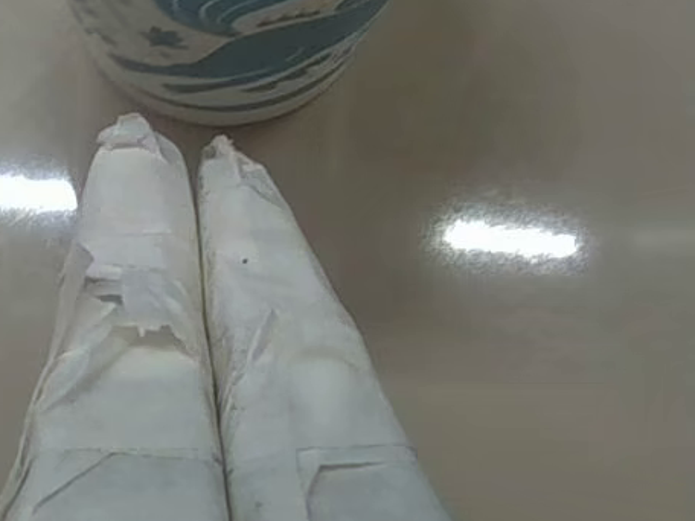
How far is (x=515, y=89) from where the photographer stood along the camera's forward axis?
18.4 cm

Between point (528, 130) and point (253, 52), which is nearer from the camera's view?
point (253, 52)

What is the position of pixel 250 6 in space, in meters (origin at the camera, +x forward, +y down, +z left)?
(0.117, -0.030, 0.011)

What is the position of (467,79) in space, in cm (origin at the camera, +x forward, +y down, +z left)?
(18.2, -3.2, -2.0)

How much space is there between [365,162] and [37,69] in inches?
2.37

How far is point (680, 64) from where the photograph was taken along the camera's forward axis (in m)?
0.189

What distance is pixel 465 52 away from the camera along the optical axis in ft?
0.603

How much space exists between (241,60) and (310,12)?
1.6 centimetres

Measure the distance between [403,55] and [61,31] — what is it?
0.201ft

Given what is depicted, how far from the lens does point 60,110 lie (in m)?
0.170

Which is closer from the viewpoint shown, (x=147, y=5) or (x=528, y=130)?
(x=147, y=5)

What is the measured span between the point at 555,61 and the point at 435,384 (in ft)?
0.202

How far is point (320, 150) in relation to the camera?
17.6 cm

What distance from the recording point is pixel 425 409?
168 millimetres

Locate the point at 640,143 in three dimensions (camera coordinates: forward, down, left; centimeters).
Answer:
(18.4, -2.0, -4.8)

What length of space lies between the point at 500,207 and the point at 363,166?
0.024m

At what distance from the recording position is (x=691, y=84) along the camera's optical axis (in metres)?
0.189

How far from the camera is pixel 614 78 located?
0.187 m

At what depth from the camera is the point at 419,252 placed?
0.571ft

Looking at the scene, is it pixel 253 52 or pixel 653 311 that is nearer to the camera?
pixel 253 52

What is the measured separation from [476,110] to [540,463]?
0.060 meters
